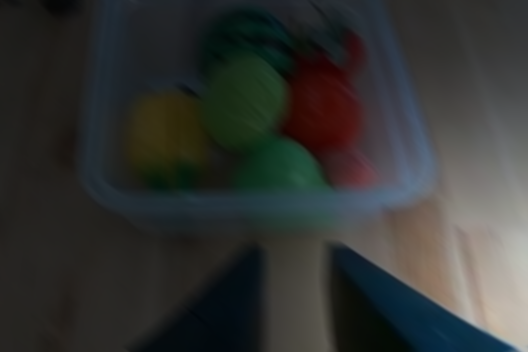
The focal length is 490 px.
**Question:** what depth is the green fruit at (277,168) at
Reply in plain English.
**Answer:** Maybe 25.3cm.

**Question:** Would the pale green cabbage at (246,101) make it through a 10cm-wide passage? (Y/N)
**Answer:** Y.

